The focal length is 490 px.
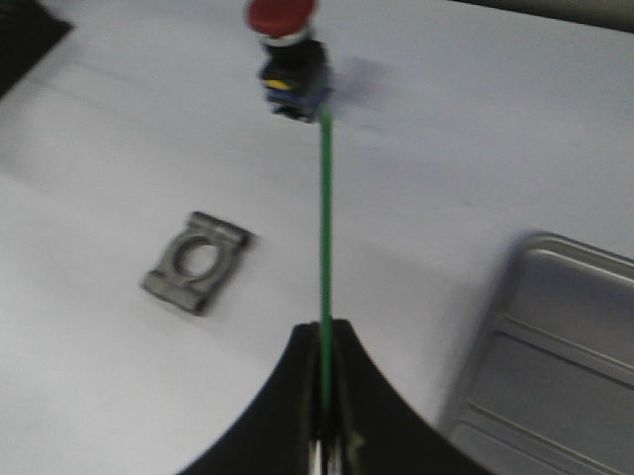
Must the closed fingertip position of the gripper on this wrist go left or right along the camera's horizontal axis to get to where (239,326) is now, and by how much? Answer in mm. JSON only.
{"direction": "left", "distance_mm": 42}

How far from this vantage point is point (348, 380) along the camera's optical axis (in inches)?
3.38

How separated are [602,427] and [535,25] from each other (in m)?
0.246

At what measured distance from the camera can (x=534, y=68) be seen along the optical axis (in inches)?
11.99

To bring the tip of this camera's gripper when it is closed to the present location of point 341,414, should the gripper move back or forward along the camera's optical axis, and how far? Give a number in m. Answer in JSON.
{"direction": "back", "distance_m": 0.037}

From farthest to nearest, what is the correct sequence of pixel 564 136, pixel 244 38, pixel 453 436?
pixel 244 38
pixel 564 136
pixel 453 436

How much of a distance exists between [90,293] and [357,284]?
0.501ft

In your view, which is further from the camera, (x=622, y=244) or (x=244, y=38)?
(x=244, y=38)

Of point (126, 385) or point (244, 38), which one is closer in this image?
point (126, 385)

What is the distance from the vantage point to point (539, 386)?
8.50 inches

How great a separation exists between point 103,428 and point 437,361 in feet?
0.545

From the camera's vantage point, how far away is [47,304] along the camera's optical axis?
0.282m

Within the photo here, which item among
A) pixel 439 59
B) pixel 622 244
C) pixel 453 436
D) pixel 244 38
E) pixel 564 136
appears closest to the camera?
pixel 453 436

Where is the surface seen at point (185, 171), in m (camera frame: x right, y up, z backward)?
(-0.082, 0.035, -0.313)

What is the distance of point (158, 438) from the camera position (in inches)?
9.27

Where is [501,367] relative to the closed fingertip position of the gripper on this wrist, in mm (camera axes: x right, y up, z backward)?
(82, -32, -106)

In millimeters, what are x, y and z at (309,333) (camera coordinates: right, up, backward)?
(-1, -23, -105)

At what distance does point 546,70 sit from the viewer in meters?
0.302

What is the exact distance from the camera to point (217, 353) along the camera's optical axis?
251mm

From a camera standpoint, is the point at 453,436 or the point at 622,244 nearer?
the point at 453,436

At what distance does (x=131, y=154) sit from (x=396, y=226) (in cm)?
18.4

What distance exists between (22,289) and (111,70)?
0.580ft

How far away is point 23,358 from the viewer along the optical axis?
10.57 inches

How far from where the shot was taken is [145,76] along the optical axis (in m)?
0.363

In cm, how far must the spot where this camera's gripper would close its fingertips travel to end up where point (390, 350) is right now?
12.9

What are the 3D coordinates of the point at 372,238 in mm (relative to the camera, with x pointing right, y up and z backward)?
(32, -7, -268)

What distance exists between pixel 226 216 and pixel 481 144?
0.156 meters
